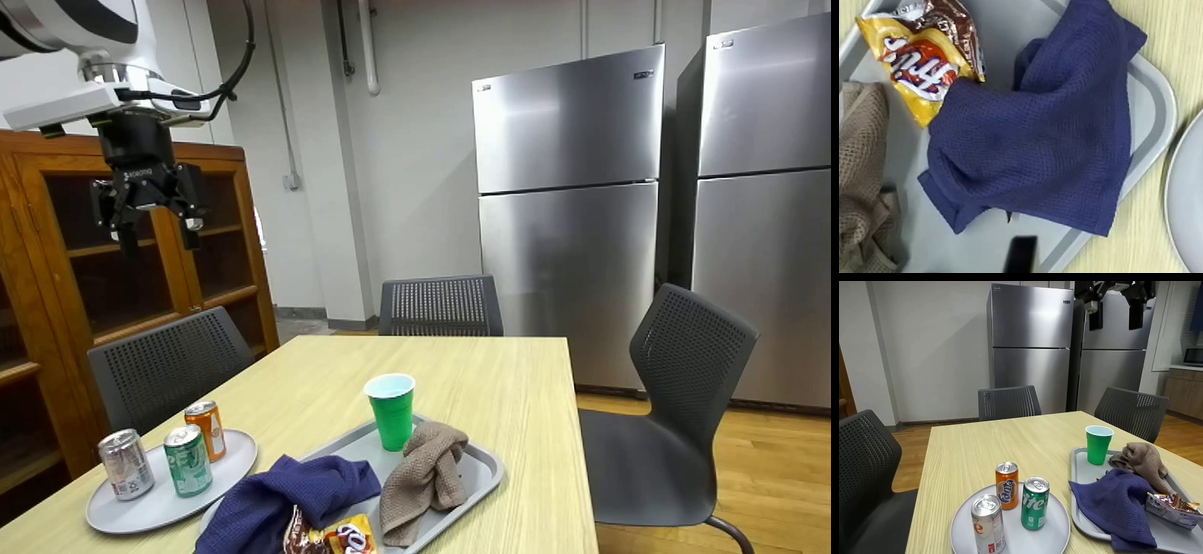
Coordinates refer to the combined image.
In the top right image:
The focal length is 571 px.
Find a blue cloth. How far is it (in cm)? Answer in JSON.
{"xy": [1043, 136], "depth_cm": 50.6}
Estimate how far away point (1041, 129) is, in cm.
49.2
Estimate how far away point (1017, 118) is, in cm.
47.5
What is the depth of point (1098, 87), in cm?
50.4
